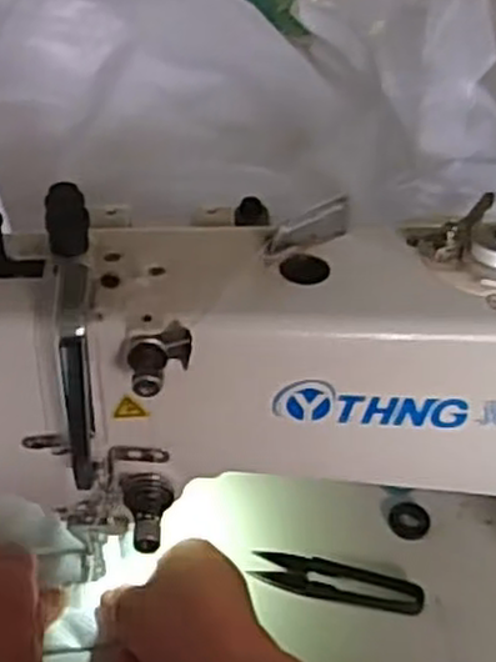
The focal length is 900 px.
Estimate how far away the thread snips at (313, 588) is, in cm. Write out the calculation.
Edge pixels: (248, 570), (424, 605)
Actual size ≈ 10.5 cm
Size in pixels = √((424 − 248)² + (605 − 570)²) = 179 px
Depth = focal length × actual size ÷ size in pixels = 900 × 10.5 ÷ 179 = 52.8 cm
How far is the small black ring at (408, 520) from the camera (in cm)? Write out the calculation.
Edge pixels: (386, 520), (431, 520)
Actual size ≈ 2.7 cm
Size in pixels = 431 − 386 = 45 px
Depth = focal length × actual size ÷ size in pixels = 900 × 2.7 ÷ 45 = 54.0 cm
